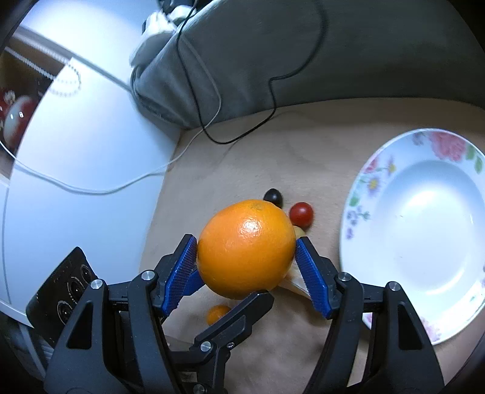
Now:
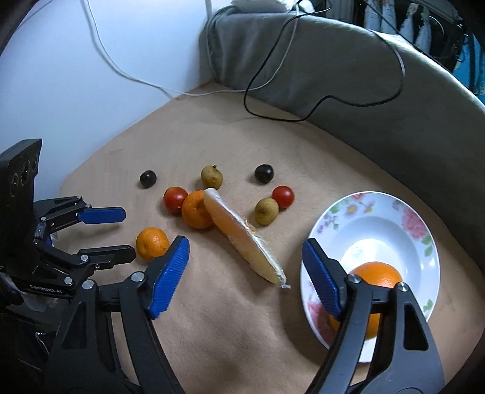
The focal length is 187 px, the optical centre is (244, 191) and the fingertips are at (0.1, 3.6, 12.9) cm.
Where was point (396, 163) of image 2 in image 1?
[389, 82]
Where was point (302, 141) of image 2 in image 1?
[288, 134]
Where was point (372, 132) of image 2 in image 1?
[342, 71]
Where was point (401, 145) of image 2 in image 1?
[378, 60]
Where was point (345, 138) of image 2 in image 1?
[324, 96]
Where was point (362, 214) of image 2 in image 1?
[388, 178]
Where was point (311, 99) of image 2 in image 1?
[265, 87]
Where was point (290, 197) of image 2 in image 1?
[308, 211]
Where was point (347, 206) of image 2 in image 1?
[366, 185]
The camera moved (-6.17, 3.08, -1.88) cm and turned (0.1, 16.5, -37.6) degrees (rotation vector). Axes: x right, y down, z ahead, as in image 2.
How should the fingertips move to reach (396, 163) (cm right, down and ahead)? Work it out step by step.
Same point in image 1: (389, 82)
Lens distortion: too large to triangulate
Estimated depth ≈ 20.9 cm
Right of the camera ≈ 22.7 cm
Down from the camera ≈ -4.2 cm
From the fingertips = (right, down, depth) − fingertips = (22.7, -4.2, 20.9) − (0.1, 3.6, 12.9) = (22.6, -7.8, 8.0) cm
Is that point where the fingertips would close? no
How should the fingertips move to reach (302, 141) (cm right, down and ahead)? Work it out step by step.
Same point in image 1: (288, 134)
Lens distortion: small
Without the rotation = (288, 134) rotated by (-0.1, -16.5, 37.6) degrees = (261, 157)
Shift in x = 261 − 302 = -41 px
Pixels from centre = 261 − 244 = 17 px
Depth = (focal length × move right − pixels from centre × move ahead) / shift = (187 × (-6.17) − 17 × (-1.88)) / (-41) = (-1153.79 − (-31.96)) / (-41) = -1121.83 / (-41) = 27.4 cm
Right of the camera ≈ 9.0 cm
Down from the camera ≈ -7.8 cm
From the fingertips = (right, down, depth) − fingertips = (9.0, -7.8, 27.4) − (0.1, 3.6, 12.9) = (8.9, -11.4, 14.5) cm
Is that point where the fingertips would close? no
